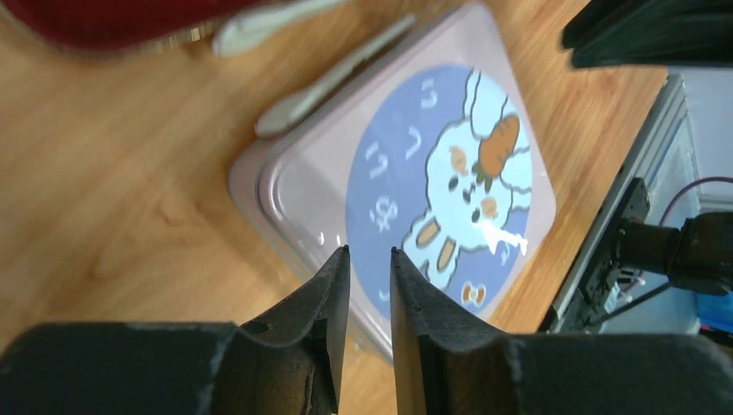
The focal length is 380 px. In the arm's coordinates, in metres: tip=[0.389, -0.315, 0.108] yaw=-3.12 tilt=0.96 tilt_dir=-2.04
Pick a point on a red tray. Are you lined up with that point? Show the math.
Red tray: at (87, 26)
Spot straight below the gripper: (282, 227)
Gap right in the image ≈ -0.092 m
Gap up in the image ≈ 0.096 m
Image right, in the arm's axes = (cos(yaw), sin(yaw)) = (cos(-3.12), sin(-3.12)) = (-1.000, -0.022)
Image up, in the arm's axes = (-sin(yaw), cos(yaw)) = (0.022, -1.000)
Move = gap right × image right + gap up × image up = -0.092 × (-1.000, -0.022) + 0.096 × (0.022, -1.000) = (0.094, -0.094) m
New position = tip + move = (0.389, -0.315) + (0.094, -0.094) = (0.483, -0.409) m
Length of the move = √(0.094² + (-0.094)²) = 0.133 m
Lined up (within 0.02 m)? 0.133 ≥ 0.02, so no
